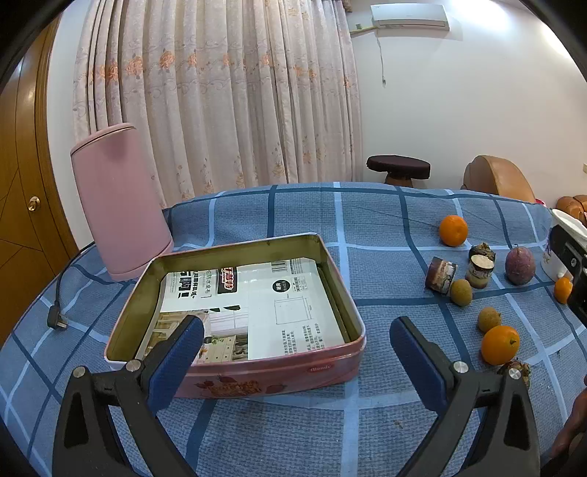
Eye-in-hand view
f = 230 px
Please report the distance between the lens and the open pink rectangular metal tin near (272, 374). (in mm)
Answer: 127
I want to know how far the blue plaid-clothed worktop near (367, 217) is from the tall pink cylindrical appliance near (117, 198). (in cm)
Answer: 37
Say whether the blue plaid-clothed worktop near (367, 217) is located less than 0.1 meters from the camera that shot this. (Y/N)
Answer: N
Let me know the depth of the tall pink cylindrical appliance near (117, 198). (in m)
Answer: 0.24
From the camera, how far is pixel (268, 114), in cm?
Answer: 116
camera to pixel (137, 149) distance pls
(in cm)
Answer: 25
